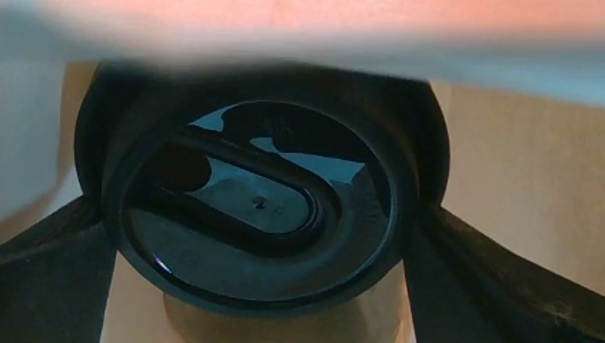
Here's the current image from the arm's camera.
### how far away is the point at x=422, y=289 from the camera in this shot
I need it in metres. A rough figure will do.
0.13 m.

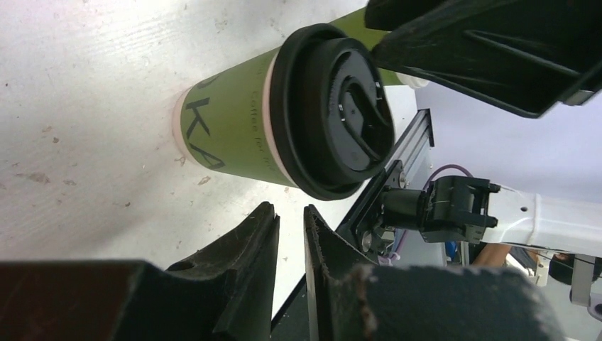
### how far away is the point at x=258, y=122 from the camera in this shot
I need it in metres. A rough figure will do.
0.14 m.

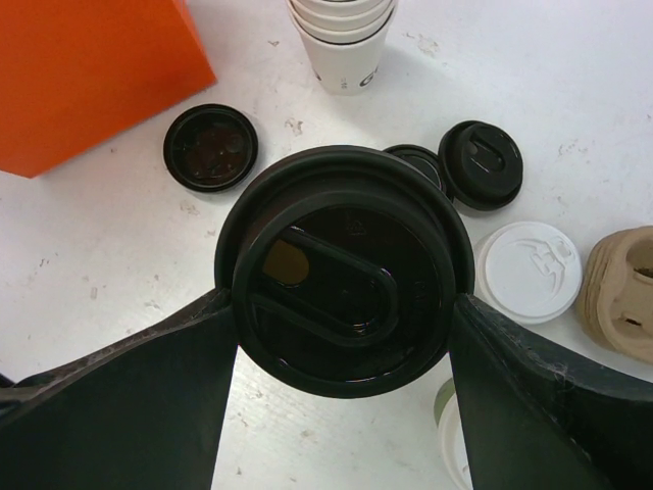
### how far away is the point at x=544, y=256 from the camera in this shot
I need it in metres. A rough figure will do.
0.37 m.

